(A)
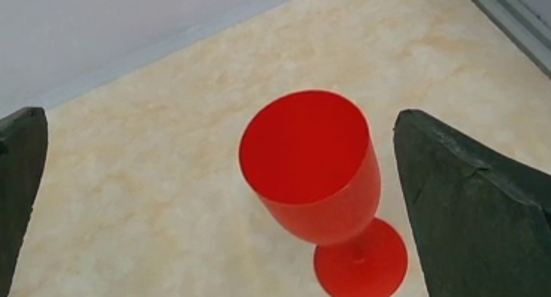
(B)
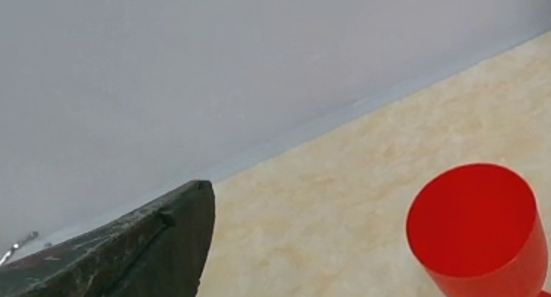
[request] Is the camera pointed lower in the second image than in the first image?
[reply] no
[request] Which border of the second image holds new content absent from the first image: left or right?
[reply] left
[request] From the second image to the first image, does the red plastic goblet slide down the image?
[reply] no
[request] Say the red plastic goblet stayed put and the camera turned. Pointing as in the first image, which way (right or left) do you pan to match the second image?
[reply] left
